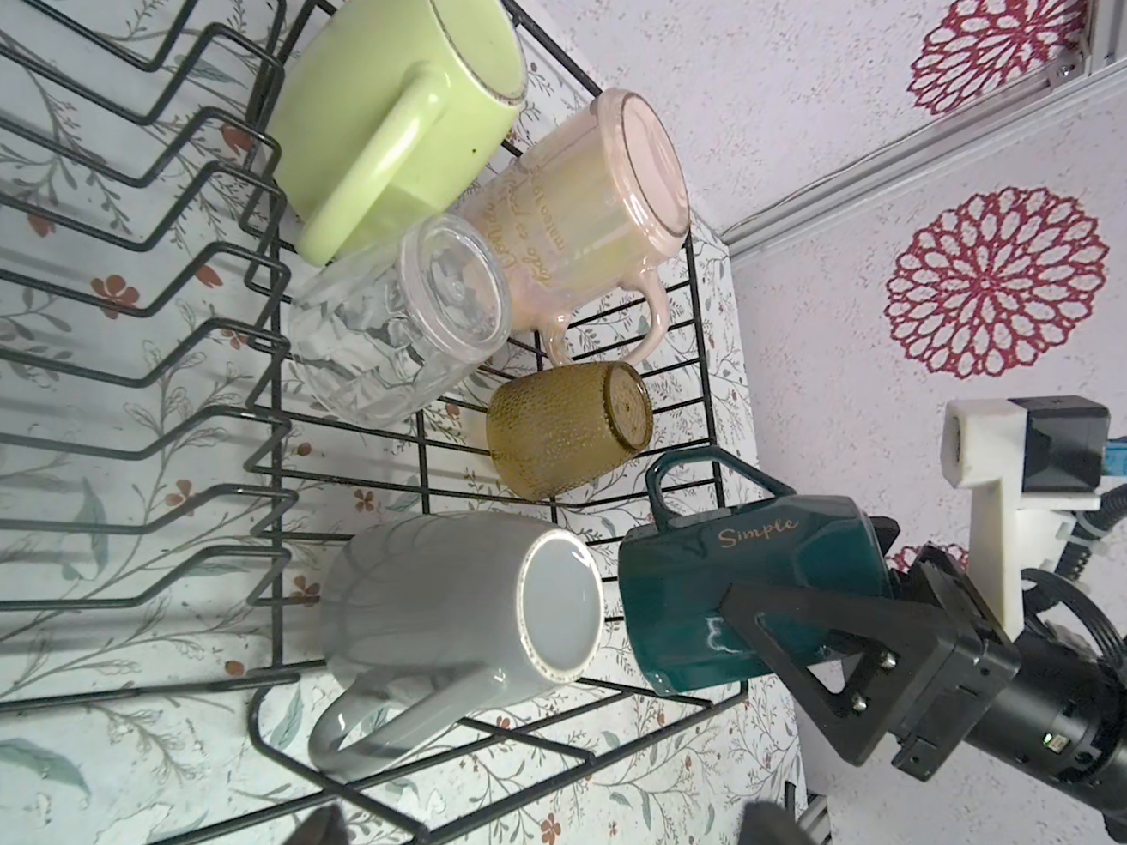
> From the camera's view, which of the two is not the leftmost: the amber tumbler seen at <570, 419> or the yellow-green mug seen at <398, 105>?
The amber tumbler
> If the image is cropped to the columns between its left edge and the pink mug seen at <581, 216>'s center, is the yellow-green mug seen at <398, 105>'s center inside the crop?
Yes
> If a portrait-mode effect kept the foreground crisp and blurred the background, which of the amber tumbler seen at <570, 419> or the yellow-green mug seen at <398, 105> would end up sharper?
The yellow-green mug
